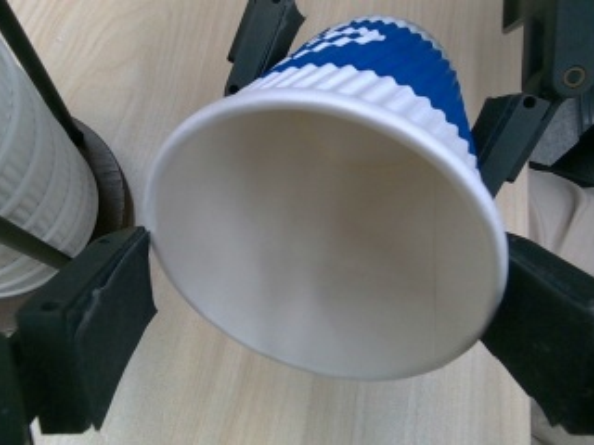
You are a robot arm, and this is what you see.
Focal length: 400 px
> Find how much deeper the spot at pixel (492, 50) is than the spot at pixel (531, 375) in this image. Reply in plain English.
It's 204 millimeters deeper.
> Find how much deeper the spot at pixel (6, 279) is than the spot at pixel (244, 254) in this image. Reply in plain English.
It's 22 millimeters deeper.
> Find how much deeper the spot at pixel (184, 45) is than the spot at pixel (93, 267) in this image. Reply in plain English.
It's 159 millimeters deeper.
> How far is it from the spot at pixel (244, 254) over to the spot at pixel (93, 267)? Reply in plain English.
Straight line: 50 millimeters.
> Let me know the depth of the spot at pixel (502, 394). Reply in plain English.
It's 200 millimeters away.
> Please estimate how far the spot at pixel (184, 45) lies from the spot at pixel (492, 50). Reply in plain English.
201 millimeters or so.
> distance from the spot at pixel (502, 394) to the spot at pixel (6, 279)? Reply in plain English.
I get 222 millimeters.
